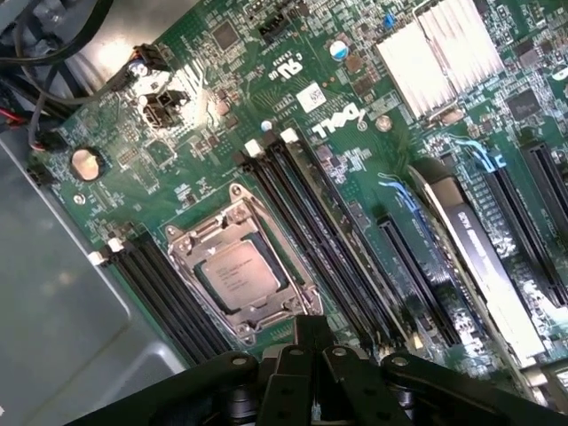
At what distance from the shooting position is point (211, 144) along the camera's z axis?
21.0 centimetres

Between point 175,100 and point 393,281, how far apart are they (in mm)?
169

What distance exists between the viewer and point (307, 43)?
183 mm

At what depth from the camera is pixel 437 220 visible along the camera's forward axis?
0.423 feet

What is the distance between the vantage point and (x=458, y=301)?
211 millimetres

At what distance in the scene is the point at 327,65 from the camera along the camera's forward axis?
185 millimetres

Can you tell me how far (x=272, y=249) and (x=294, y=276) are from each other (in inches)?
0.89

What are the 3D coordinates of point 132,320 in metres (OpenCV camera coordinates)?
(-0.110, 0.076, 0.254)

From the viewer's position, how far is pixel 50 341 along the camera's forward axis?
19.9cm

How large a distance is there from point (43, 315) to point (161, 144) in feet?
0.40

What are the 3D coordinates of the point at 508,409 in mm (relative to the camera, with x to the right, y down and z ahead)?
(49, 42, 75)

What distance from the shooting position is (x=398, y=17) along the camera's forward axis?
0.560ft

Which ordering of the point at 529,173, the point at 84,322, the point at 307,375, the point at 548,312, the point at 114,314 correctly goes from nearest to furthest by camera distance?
the point at 307,375
the point at 529,173
the point at 548,312
the point at 84,322
the point at 114,314

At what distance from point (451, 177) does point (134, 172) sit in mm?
188

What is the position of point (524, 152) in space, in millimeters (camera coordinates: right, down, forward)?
(122, -33, 176)

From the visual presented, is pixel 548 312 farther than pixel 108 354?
No

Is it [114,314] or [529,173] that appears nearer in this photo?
[529,173]

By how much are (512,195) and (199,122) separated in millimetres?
176

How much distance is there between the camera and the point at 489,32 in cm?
16.6

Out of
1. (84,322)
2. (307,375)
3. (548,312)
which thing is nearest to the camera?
(307,375)

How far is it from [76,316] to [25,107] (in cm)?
15.5

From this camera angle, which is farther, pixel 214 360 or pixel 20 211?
pixel 20 211

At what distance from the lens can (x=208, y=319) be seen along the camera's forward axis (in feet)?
0.82
